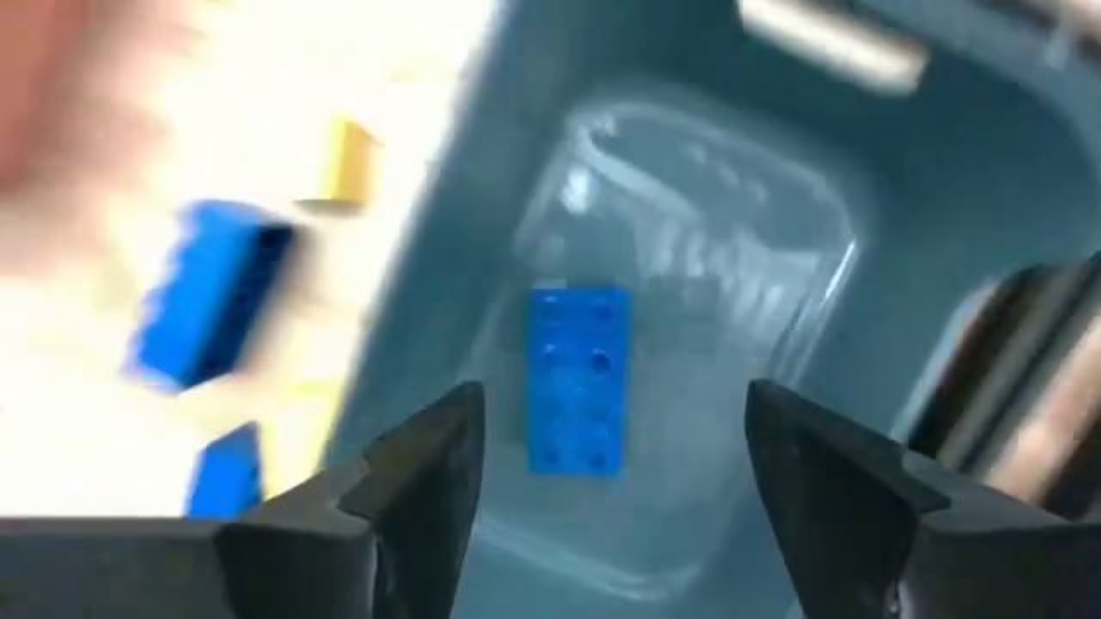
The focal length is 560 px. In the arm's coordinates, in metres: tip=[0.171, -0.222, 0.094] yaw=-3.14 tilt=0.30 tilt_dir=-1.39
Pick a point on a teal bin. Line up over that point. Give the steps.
Teal bin: pixel (688, 172)
Where the gripper would land: (602, 354)
Gap right in the image ≈ 0.030 m
Gap up in the image ≈ 0.063 m
Image right, in the arm's axes = (cos(yaw), sin(yaw)) = (cos(-3.14), sin(-3.14)) = (-1.000, -0.002)
Image up, in the arm's axes = (-sin(yaw), cos(yaw)) = (0.002, -1.000)
Move = gap right × image right + gap up × image up = 0.030 × (-1.000, -0.002) + 0.063 × (0.002, -1.000) = (-0.030, -0.063) m
New position = tip + move = (0.171, -0.222) + (-0.030, -0.063) = (0.141, -0.285) m
Length of the move = √((-0.030)² + (-0.063)²) = 0.070 m
Lined up already (within 0.02 m)? 0.070 ≥ 0.02, so no
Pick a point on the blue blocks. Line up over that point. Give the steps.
Blue blocks: pixel (209, 318)
Where the gripper would land: (602, 354)
Gap right in the image ≈ -0.129 m
Gap up in the image ≈ 0.012 m
Image right, in the arm's axes = (cos(yaw), sin(yaw)) = (cos(-3.14), sin(-3.14)) = (-1.000, -0.002)
Image up, in the arm's axes = (-sin(yaw), cos(yaw)) = (0.002, -1.000)
Move = gap right × image right + gap up × image up = -0.129 × (-1.000, -0.002) + 0.012 × (0.002, -1.000) = (0.129, -0.012) m
New position = tip + move = (0.171, -0.222) + (0.129, -0.012) = (0.300, -0.234) m
Length of the move = √(0.129² + (-0.012)²) = 0.130 m
Lined up already (within 0.02 m)? 0.130 ≥ 0.02, so no
